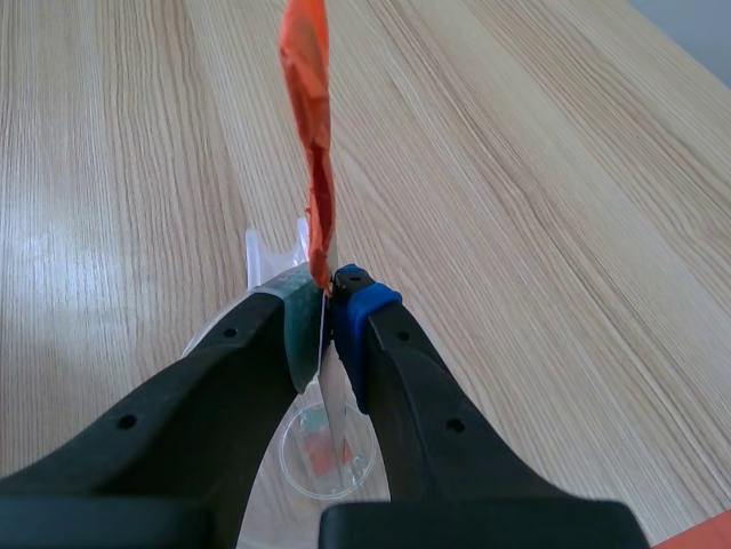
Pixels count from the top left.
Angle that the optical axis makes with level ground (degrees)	61
